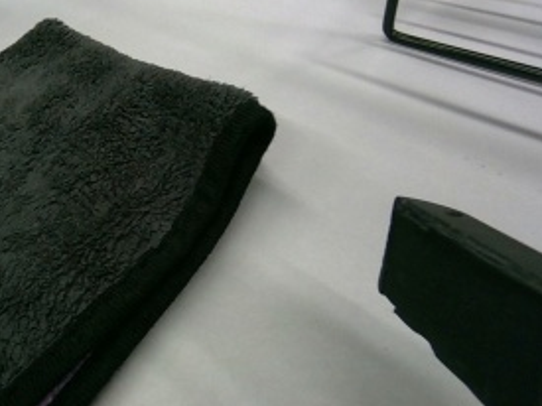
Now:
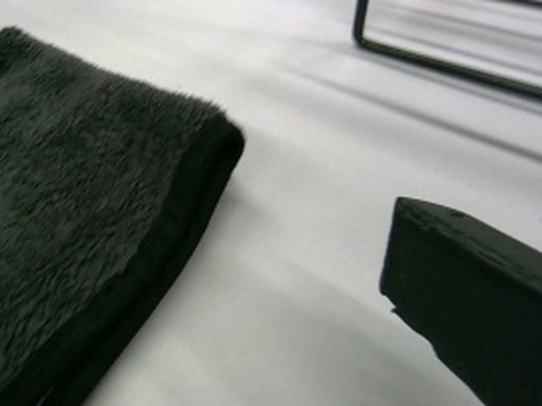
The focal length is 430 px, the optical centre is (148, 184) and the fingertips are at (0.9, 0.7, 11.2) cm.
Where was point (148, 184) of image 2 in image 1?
[182, 166]
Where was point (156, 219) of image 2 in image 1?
[190, 199]
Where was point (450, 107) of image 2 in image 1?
[481, 97]
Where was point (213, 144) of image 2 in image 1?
[246, 127]
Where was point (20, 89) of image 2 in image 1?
[58, 77]
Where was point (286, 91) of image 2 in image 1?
[316, 82]
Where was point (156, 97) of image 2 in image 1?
[190, 85]
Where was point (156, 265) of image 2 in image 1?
[189, 240]
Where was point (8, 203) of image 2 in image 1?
[48, 183]
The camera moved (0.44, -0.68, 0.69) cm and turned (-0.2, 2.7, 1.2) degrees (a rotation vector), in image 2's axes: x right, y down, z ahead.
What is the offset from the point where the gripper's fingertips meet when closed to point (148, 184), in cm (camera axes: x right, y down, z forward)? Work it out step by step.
Match in image 1: (182, 166)
Lens distortion: small
Corrected for the turn = (182, 166) rotated by (0.2, -2.7, -1.2) degrees = (161, 164)
Parallax in y = 164 - 184 = -20 px
Pixels from centre = 164 - 184 = -20 px
Depth = (focal length * move down - pixels from centre * move ahead) / parallax = (430 * (-0.68) - (-20) * 0.69) / (-20) = (-292.4 - (-13.8)) / (-20) = -278.6 / (-20) = 13.9 cm
Right of the camera = (x - centre x) * depth / focal length = (148 - 148) * 13.9 / 430 = 0.0 cm
Down from the camera = (y - centre y) * depth / focal length = (184 - 184) * 13.9 / 430 = 0.0 cm
Offset = (right, down, depth) - fingertips = (0.0, 0.0, 13.9) - (0.9, 0.7, 11.2) = (-0.9, -0.7, 2.7) cm
Between the fingers? no
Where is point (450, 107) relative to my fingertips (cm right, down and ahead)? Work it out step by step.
Match in image 1: (481, 97)
Lens distortion: small
Corrected for the turn = (481, 97) rotated by (0.2, -2.7, -1.2) degrees = (448, 92)
Parallax in y = 92 - 107 = -15 px
Pixels from centre = 92 - 184 = -92 px
Depth = (focal length * move down - pixels from centre * move ahead) / parallax = (430 * (-0.68) - (-92) * 0.69) / (-15) = (-292.4 - (-63.48)) / (-15) = -228.92 / (-15) = 15.3 cm
Right of the camera = (x - centre x) * depth / focal length = (450 - 148) * 15.3 / 430 = 10.7 cm
Down from the camera = (y - centre y) * depth / focal length = (107 - 184) * 15.3 / 430 = -2.7 cm
Offset = (right, down, depth) - fingertips = (10.7, -2.7, 15.3) - (0.9, 0.7, 11.2) = (9.8, -3.4, 4.1) cm
Between the fingers? no
